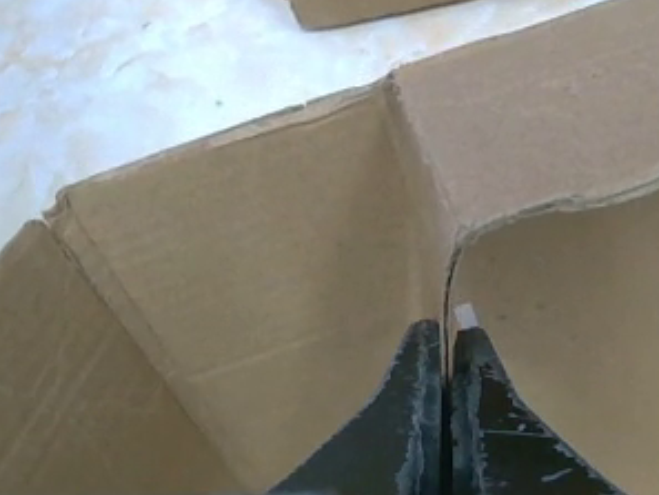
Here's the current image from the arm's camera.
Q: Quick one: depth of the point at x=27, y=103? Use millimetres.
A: About 393 mm.
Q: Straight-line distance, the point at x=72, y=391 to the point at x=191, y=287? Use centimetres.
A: Straight line: 3.3 cm.
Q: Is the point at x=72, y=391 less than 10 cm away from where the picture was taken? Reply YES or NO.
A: NO
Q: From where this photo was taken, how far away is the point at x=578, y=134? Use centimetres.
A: 13.2 cm or so.
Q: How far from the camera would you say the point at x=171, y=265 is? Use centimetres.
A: About 19.8 cm from the camera.
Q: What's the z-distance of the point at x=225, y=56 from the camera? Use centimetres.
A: It's 37.9 cm away.
